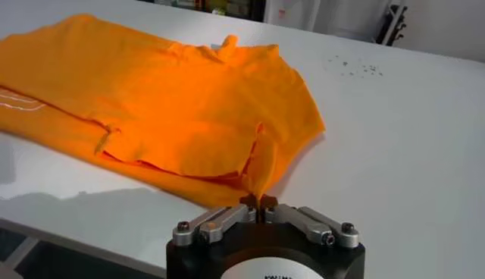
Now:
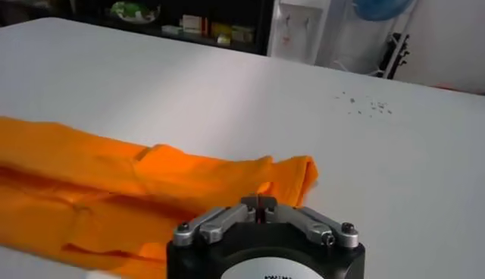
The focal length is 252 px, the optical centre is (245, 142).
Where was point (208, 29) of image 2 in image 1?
[202, 2]
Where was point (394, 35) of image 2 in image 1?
[392, 7]
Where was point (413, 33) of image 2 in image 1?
[410, 6]
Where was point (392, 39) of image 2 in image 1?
[389, 12]
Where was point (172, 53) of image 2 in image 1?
[165, 17]
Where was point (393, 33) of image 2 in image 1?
[391, 5]
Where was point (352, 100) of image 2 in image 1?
[345, 63]
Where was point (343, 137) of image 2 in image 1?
[335, 95]
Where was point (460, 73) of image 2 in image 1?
[456, 47]
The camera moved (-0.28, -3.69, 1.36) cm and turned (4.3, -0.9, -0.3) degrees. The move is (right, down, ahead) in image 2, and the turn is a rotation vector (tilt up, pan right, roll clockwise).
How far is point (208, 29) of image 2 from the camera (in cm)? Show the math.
In image 1: (202, 2)
Lens distortion: small
Corrected for the turn = (202, 2) rotated by (-4.3, 0.9, 0.3) degrees = (208, 26)
Disparity in y = 26 - 29 = -3 px, too small to triangulate
Depth ~ 180.7 cm
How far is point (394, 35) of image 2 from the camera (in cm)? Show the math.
In image 1: (392, 7)
Lens distortion: small
Corrected for the turn = (392, 7) rotated by (-4.3, 0.9, 0.3) degrees = (393, 30)
Disparity in y = 30 - 35 = -5 px, too small to triangulate
Depth ~ 155.9 cm
